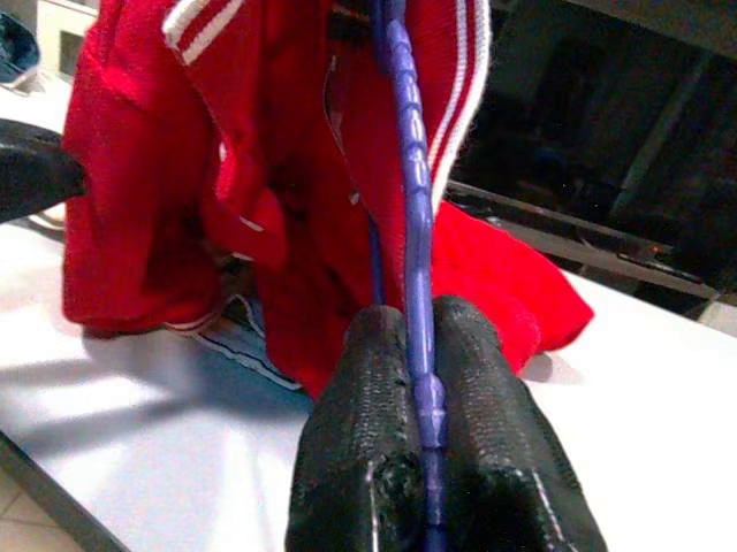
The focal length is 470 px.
Q: Between the spot at (427, 24) and the spot at (599, 367), what's closest to the camera? Reply in plain English.
A: Of the spot at (427, 24) and the spot at (599, 367), the lower depth value goes to the spot at (427, 24).
Q: Between the spot at (439, 17) and the spot at (270, 215), what's closest to the camera? Reply in plain English.
A: Of the spot at (439, 17) and the spot at (270, 215), the lower depth value goes to the spot at (439, 17).
Q: Between the spot at (427, 480) and the spot at (154, 531), what's closest to the camera? Reply in plain English.
A: Of the spot at (427, 480) and the spot at (154, 531), the lower depth value goes to the spot at (427, 480).
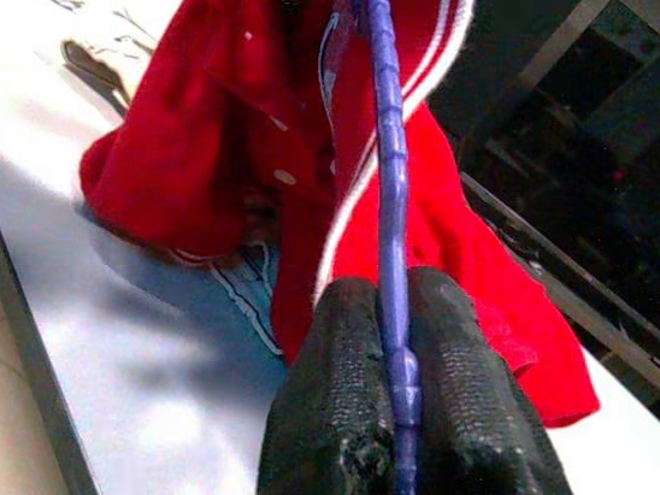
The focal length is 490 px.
Q: Between the spot at (559, 494) and the spot at (384, 110), what's closest to the camera? Reply in plain English.
A: Of the spot at (559, 494) and the spot at (384, 110), the lower depth value goes to the spot at (559, 494).
Q: Between the spot at (348, 389) and the spot at (71, 375), what's closest to the camera? Reply in plain English.
A: Of the spot at (348, 389) and the spot at (71, 375), the lower depth value goes to the spot at (348, 389).
Q: Between the spot at (206, 470) and the spot at (115, 322), what's closest to the camera? Reply in plain English.
A: Of the spot at (206, 470) and the spot at (115, 322), the lower depth value goes to the spot at (206, 470).
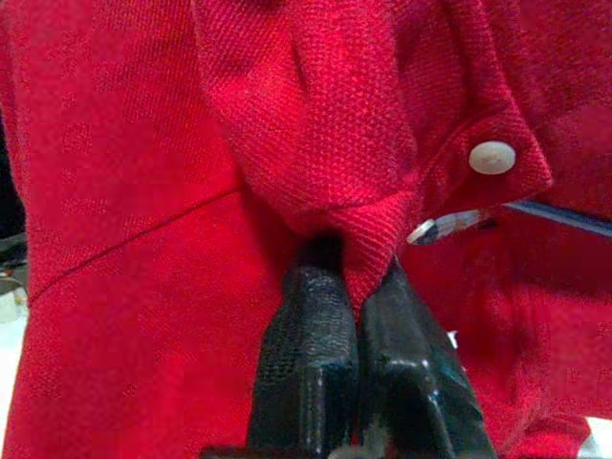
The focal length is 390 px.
Q: Between the placket buttons at (491, 156) and the spot at (173, 360), what's closest to the camera? Reply in plain English.
A: Of the placket buttons at (491, 156) and the spot at (173, 360), the lower depth value goes to the placket buttons at (491, 156).
Q: Between the spot at (101, 293) and the spot at (284, 120), what's closest to the camera? Reply in plain English.
A: Of the spot at (101, 293) and the spot at (284, 120), the lower depth value goes to the spot at (284, 120).
Q: Between the spot at (167, 438) and the spot at (335, 186), what's closest to the camera? Reply in plain English.
A: Of the spot at (167, 438) and the spot at (335, 186), the lower depth value goes to the spot at (335, 186).
